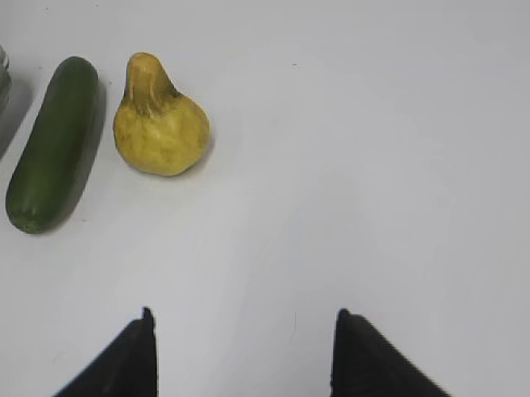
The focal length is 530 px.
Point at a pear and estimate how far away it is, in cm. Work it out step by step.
Pixel: (159, 122)
Edge pixels: (124, 90), (192, 166)
Size in pixels = √((192 - 124)² + (166 - 90)²) = 102 px
Real size ≈ 7.4 cm
Depth = focal length · real size / size in pixels = 530 · 7.4 / 102 = 38.5 cm
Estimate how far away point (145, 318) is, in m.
0.36
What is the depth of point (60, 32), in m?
0.53
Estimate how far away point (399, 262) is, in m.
0.40
